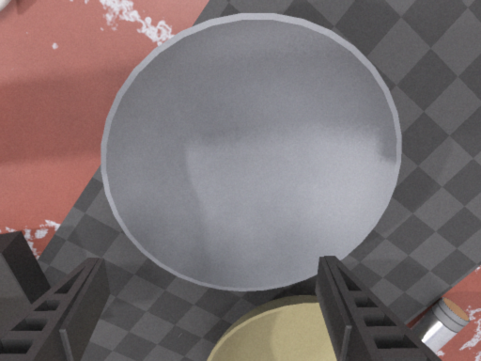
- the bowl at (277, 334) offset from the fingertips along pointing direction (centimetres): 12.4
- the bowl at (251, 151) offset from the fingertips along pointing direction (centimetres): 11.8
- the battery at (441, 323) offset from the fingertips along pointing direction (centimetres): 11.2
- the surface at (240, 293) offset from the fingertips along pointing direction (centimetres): 12.5
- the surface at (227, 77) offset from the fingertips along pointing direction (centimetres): 11.2
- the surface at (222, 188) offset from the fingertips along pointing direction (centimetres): 11.8
